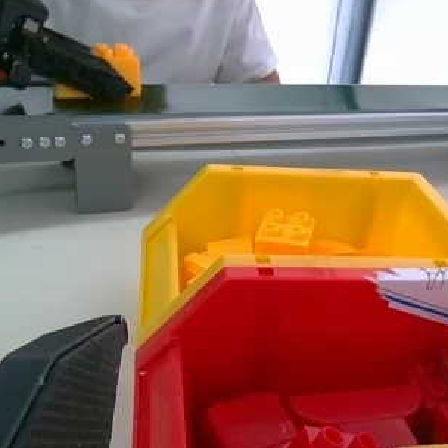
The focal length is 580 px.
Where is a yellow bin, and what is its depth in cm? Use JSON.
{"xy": [251, 214], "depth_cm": 36.9}
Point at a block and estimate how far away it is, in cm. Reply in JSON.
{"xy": [283, 235], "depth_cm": 34.9}
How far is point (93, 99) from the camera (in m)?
0.46
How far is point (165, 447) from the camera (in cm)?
21.2
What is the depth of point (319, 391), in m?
0.29
